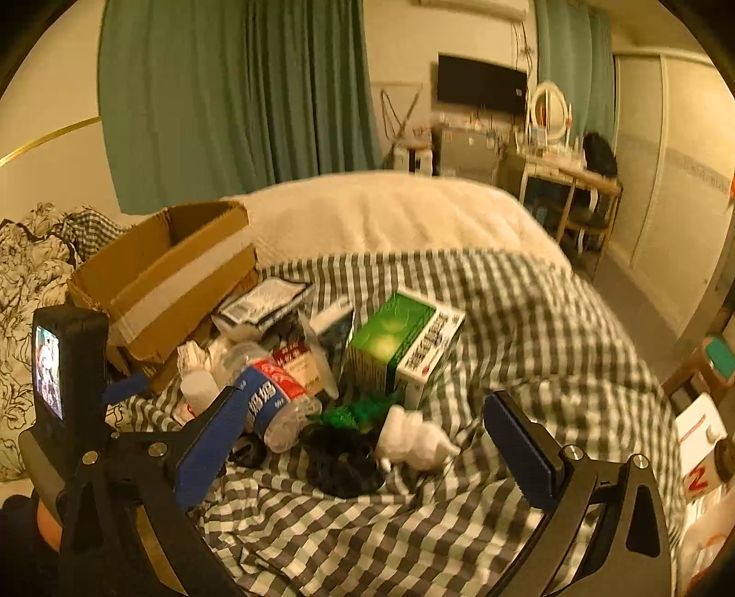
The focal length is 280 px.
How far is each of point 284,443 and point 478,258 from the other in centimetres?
34.1

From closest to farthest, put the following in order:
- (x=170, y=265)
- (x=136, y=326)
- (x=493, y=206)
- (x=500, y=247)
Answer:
(x=136, y=326) < (x=170, y=265) < (x=500, y=247) < (x=493, y=206)

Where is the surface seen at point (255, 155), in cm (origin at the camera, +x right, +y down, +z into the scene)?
(-94.9, -130.2, 203.1)

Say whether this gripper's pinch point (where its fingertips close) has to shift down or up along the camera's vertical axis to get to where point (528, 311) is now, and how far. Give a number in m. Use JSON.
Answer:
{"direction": "up", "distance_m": 0.033}

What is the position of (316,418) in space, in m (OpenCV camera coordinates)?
(-0.044, 0.095, 0.228)

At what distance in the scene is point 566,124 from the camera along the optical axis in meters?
1.594

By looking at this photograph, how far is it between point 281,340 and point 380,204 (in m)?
0.345

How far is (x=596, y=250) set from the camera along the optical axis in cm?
192.5

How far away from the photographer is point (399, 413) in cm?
22.5

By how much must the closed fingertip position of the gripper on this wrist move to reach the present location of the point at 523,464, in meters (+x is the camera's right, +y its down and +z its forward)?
(0.050, 0.014, -0.058)

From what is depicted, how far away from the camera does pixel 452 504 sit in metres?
0.159

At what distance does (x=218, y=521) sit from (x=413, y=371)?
0.729 feet

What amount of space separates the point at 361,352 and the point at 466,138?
1.983 metres

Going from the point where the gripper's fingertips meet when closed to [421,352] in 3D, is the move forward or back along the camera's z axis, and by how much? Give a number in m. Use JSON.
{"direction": "forward", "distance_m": 0.112}

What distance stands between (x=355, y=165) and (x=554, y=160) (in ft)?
5.408

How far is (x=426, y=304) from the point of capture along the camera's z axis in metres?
0.278

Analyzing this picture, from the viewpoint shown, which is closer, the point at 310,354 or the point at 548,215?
the point at 310,354

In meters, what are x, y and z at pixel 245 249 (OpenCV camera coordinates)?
(-0.195, -0.094, 0.418)

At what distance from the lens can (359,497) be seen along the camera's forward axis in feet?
0.641

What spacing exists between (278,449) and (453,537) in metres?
0.158

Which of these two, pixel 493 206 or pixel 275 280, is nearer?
pixel 275 280

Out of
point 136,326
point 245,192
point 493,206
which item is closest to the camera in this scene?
point 136,326

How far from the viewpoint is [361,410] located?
24.5cm

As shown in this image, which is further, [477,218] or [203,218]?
[477,218]

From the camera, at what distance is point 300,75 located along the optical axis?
1752mm

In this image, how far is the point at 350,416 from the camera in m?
0.238

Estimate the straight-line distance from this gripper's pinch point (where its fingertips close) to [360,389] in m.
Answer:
0.166
